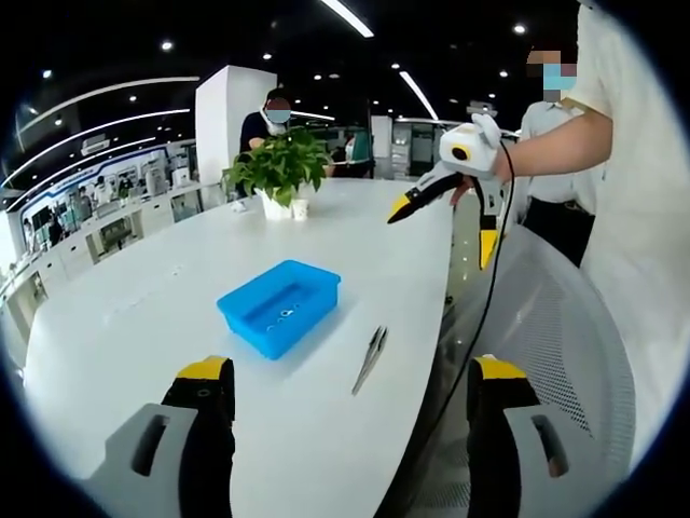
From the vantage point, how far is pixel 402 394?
0.735 ft

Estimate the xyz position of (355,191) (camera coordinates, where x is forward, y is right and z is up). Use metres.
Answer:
(1.283, 0.037, 0.403)

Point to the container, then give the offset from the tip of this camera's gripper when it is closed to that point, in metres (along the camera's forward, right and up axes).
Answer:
(280, 304), offset (0.251, -0.117, -0.015)

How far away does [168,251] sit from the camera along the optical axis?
1.931ft

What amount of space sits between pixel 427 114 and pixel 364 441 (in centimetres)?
555.5

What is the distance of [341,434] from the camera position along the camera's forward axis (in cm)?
18.2

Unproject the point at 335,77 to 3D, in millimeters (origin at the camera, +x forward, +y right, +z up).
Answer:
(3203, -239, 3395)

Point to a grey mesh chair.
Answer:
[540,324]

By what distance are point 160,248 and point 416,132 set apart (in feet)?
17.465

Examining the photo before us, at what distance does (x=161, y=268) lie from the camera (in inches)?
19.03

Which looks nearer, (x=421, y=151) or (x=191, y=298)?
(x=191, y=298)

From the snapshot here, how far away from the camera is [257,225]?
0.769 m

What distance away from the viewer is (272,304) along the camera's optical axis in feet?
1.195

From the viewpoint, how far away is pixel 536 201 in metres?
0.567

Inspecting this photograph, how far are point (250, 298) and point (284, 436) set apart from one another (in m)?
0.230

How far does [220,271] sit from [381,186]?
1.240 m

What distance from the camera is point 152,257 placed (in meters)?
0.552

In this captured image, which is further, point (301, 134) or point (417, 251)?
point (301, 134)

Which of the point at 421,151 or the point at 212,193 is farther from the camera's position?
the point at 421,151
